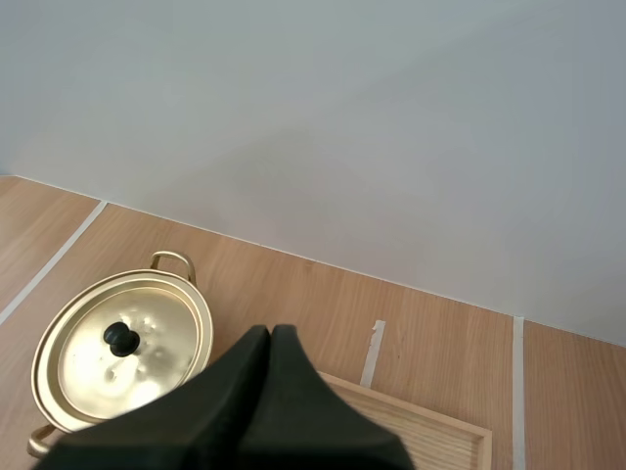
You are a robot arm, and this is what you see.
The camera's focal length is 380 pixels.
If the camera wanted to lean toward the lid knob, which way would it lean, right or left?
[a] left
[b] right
[a] left
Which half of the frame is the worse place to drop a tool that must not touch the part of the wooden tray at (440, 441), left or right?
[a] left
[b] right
[b] right
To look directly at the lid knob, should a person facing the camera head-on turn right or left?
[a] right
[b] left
[a] right
